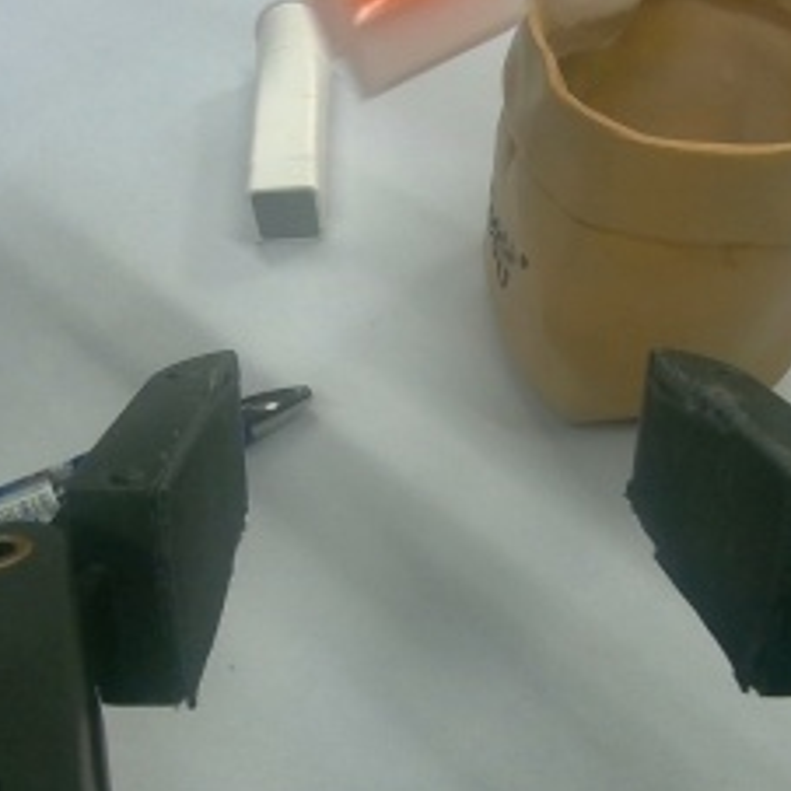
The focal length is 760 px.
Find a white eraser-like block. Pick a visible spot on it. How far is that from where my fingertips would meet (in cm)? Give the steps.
Where the fingertips would meet: pixel (447, 457), depth ≈ 11.2 cm
White eraser-like block: pixel (292, 85), depth ≈ 22.3 cm
Forward = object depth - fingertip depth = 22.3 - 11.2 = 11.1 cm
Right of the fingertips ≈ -3.7 cm
Down from the fingertips ≈ -10.2 cm
Straight-line distance = sqrt(forward^2 + right^2 + down^2) = sqrt(11.1^2 + (-3.7)^2 + (-10.2)^2) = 15.5 cm
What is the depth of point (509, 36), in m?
0.271
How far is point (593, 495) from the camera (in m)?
0.164
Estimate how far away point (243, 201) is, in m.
0.227
